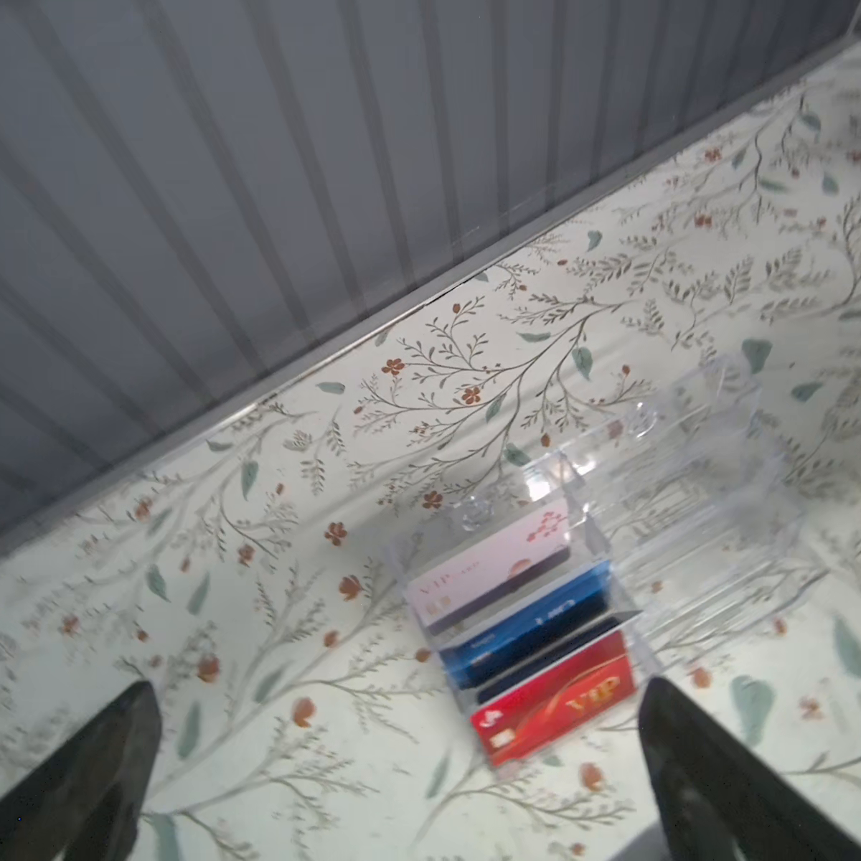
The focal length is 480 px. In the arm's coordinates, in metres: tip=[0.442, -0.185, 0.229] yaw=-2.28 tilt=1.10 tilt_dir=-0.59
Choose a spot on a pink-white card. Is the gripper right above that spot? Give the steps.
Pink-white card: at (532, 539)
Going straight down, the gripper lands at: (480, 768)
Error right in the picture ≈ 0.041 m
Error up in the picture ≈ 0.083 m
Picture right, in the arm's axes = (cos(yaw), sin(yaw)) = (cos(-2.28), sin(-2.28)) = (-0.651, -0.759)
Picture up, in the arm's axes = (-sin(yaw), cos(yaw)) = (0.759, -0.651)
Move = error right × picture right + error up × picture up = 0.041 × (-0.651, -0.759) + 0.083 × (0.759, -0.651) = (0.036, -0.085) m
Target = tip + move = (0.442, -0.185) + (0.036, -0.085) = (0.478, -0.270) m
Distance to move = √(0.036² + (-0.085)²) = 0.092 m
Lined up (within 0.02 m)? 0.092 ≥ 0.02, so no
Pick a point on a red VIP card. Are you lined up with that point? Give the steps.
Red VIP card: at (589, 679)
Going straight down, the gripper lands at: (480, 768)
Error right in the picture ≈ 0.061 m
Error up in the picture ≈ 0.033 m
Picture right, in the arm's axes = (cos(yaw), sin(yaw)) = (cos(-2.28), sin(-2.28)) = (-0.651, -0.759)
Picture up, in the arm's axes = (-sin(yaw), cos(yaw)) = (0.759, -0.651)
Move = error right × picture right + error up × picture up = 0.061 × (-0.651, -0.759) + 0.033 × (0.759, -0.651) = (-0.015, -0.068) m
Target = tip + move = (0.442, -0.185) + (-0.015, -0.068) = (0.427, -0.253) m
Distance to move = √((-0.015)² + (-0.068)²) = 0.070 m
Lined up (within 0.02 m)? 0.070 ≥ 0.02, so no
